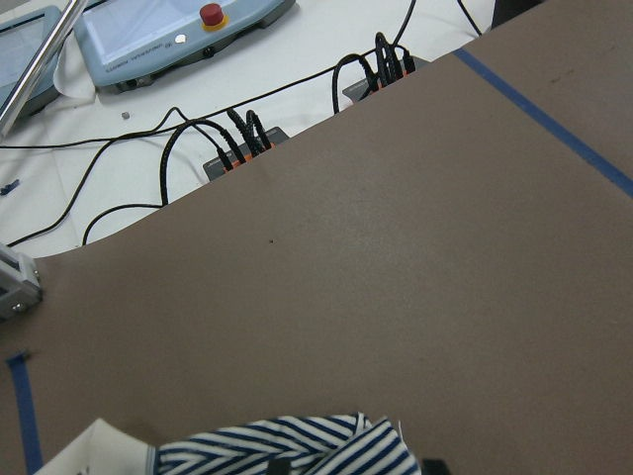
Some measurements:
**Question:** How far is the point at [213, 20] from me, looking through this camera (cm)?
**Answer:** 59.6 cm

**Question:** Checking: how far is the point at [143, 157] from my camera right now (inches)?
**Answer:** 21.3 in

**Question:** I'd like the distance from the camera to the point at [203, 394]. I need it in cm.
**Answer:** 27.0 cm

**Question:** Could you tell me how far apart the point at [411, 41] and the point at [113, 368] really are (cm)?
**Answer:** 49.6 cm

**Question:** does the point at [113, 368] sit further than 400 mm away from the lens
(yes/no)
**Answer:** no

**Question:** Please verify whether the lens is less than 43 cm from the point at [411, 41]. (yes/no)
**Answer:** no

